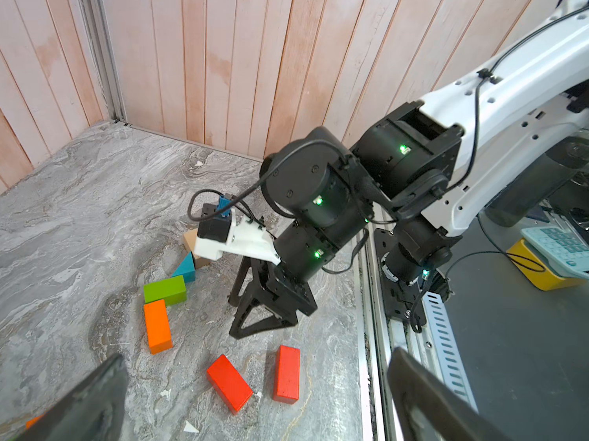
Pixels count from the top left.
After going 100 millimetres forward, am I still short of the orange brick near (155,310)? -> Yes.
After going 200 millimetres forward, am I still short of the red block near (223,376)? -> No.
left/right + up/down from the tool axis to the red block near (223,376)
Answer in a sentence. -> Correction is 43 millimetres to the left and 242 millimetres down.
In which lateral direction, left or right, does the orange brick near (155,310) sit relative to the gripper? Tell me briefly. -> Hmm, left.
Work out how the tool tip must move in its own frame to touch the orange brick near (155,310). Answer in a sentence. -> The hand-frame displacement from the fingertips to the orange brick near (155,310) is 146 millimetres to the left, 203 millimetres down and 215 millimetres forward.
